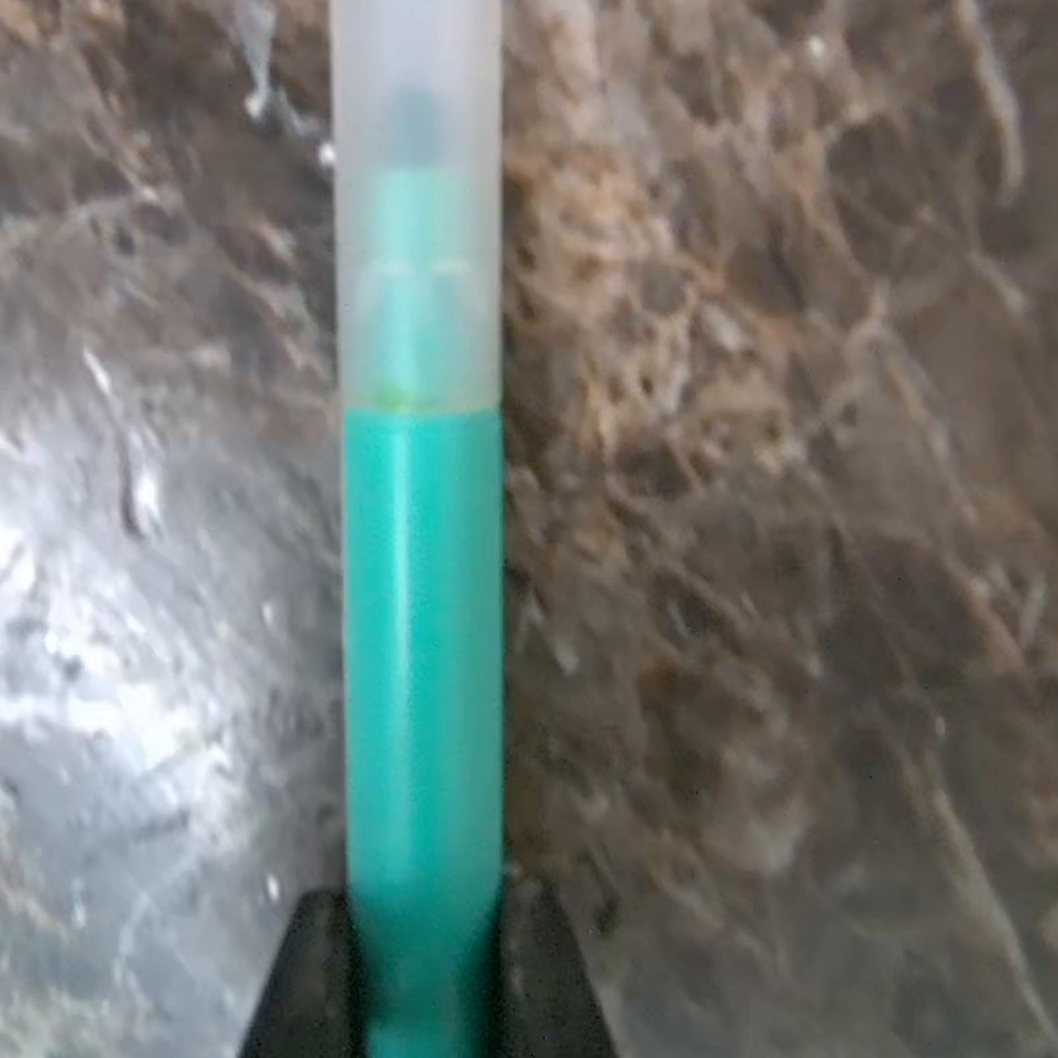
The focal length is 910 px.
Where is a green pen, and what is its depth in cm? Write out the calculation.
Pixel: (424, 683)
Endpoints: (345, 592), (501, 592)
Size in pixels = 501 − 345 = 156 px
Real size ≈ 1.4 cm
Distance from the camera = focal length × real size ÷ size in pixels = 910 × 1.4 ÷ 156 = 8.2 cm
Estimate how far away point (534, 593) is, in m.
0.10
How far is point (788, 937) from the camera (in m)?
0.10
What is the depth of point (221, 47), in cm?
9.0
